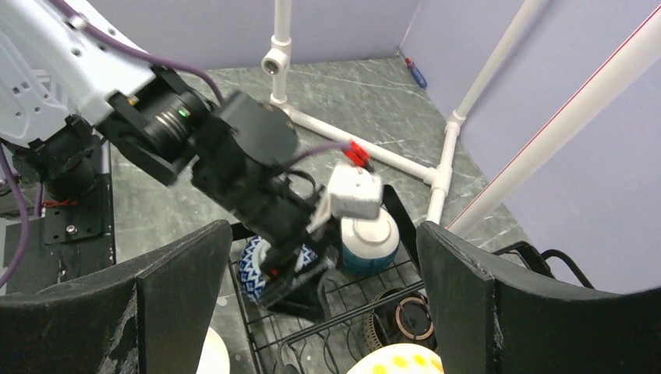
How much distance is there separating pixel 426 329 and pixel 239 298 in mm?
260

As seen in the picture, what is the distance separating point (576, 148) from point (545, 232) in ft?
0.558

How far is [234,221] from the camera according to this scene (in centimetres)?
55.1

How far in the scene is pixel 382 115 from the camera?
78.1cm

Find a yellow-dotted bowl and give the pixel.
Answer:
(394,362)

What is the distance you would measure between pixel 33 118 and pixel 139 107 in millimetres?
207

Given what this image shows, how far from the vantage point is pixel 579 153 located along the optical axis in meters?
0.559

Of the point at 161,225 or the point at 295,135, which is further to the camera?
the point at 161,225

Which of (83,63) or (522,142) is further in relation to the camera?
(522,142)

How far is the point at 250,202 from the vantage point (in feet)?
1.015

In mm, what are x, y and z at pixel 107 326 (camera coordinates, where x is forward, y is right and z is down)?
(69, -48, 29)

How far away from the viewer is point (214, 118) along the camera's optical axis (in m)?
0.247

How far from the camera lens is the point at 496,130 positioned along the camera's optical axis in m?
0.702

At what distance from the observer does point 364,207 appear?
0.285 m

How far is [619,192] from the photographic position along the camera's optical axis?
516mm

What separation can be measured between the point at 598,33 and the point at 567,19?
5.9 centimetres

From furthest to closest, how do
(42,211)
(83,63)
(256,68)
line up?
1. (256,68)
2. (42,211)
3. (83,63)

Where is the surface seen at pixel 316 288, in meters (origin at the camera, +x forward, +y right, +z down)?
(0.317, -0.019, 0.097)
